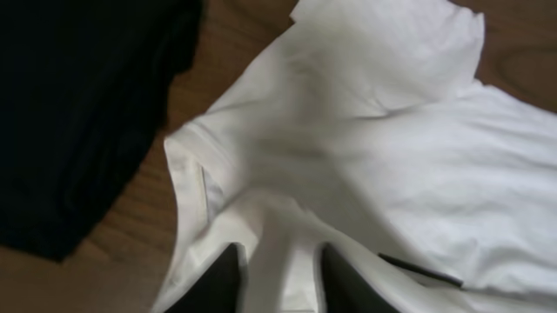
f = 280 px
1. Measure the gap from the fingertips to the white cloth at (357,124).
Options: 17.6 centimetres | 26.8 centimetres
17.6 centimetres
